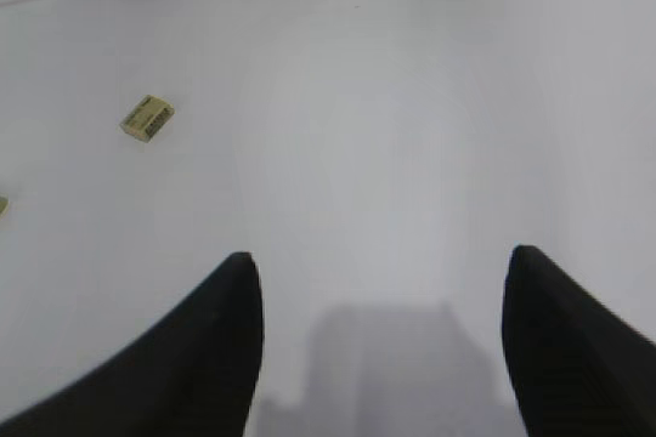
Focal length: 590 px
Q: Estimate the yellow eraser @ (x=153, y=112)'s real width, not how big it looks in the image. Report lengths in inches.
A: 0.9in
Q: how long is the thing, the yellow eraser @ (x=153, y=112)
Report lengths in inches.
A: 1.3in
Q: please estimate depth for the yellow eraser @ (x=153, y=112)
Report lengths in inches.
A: 16.6in
